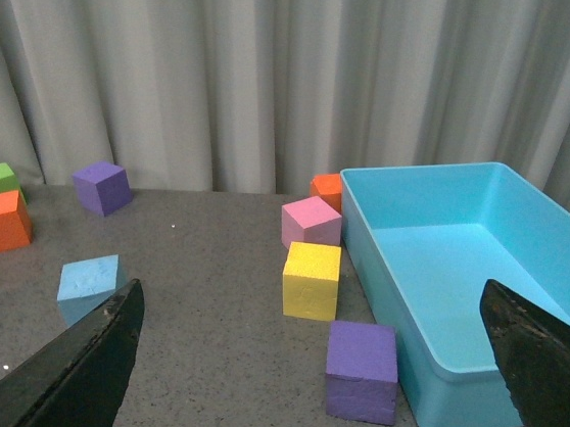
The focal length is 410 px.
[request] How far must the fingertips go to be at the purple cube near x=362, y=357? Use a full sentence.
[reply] The straight-line distance between the gripper tips and the purple cube near x=362, y=357 is 274 millimeters.
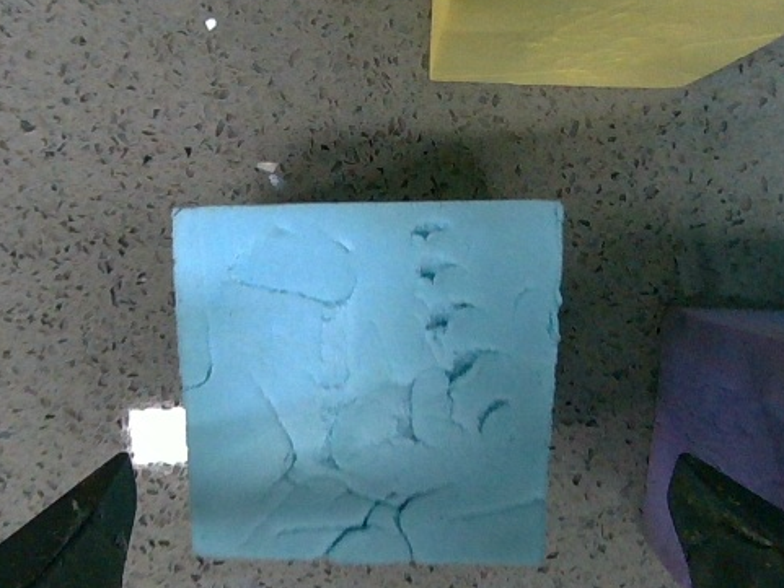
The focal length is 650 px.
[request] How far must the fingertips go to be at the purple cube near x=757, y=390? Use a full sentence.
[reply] The straight-line distance between the gripper tips and the purple cube near x=757, y=390 is 63 millimeters.
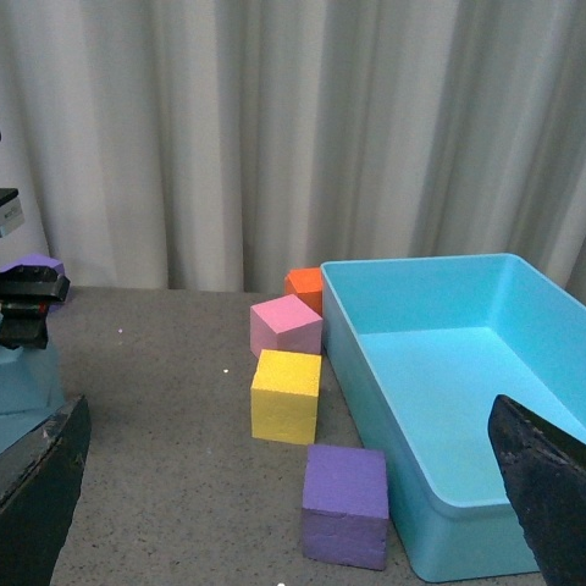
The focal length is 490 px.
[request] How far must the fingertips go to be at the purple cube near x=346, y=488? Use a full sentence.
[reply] The straight-line distance between the gripper tips and the purple cube near x=346, y=488 is 269 millimeters.
